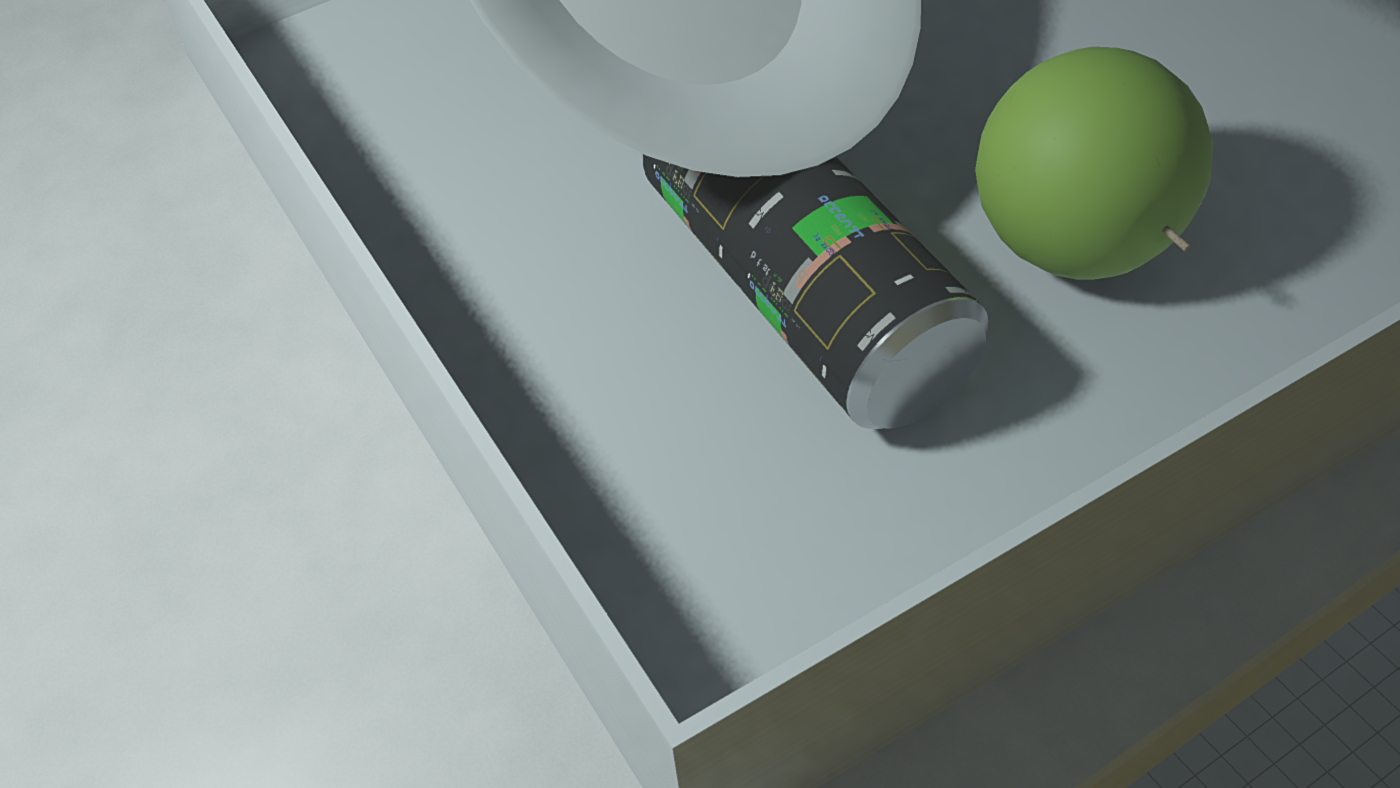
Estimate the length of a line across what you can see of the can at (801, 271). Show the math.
Real size ≈ 5.1 cm
Opposite edges: (758, 308), (881, 203)
Size in pixels = √((881 − 758)² + (308 − 203)²) = 162 px
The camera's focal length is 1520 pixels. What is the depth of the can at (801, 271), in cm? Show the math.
Depth = focal length × real size / size in pixels = 1520 × 5.1 / 162 = 47.9 cm
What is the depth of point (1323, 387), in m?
0.419
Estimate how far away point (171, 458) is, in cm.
50.1
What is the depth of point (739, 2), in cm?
51.5
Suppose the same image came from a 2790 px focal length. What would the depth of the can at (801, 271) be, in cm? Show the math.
Depth = focal length × real size / size in pixels = 2790 × 5.1 / 162 = 87.8 cm
